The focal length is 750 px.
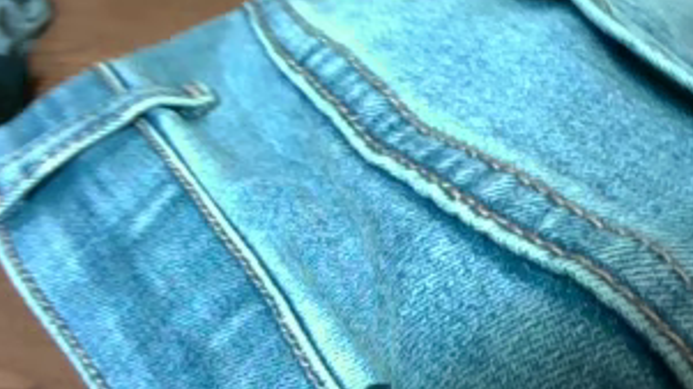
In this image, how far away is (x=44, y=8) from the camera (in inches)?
28.53

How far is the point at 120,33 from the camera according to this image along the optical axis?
0.706 m

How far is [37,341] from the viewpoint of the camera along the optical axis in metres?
0.648

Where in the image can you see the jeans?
(512, 226)

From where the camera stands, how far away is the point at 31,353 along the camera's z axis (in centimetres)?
64.8
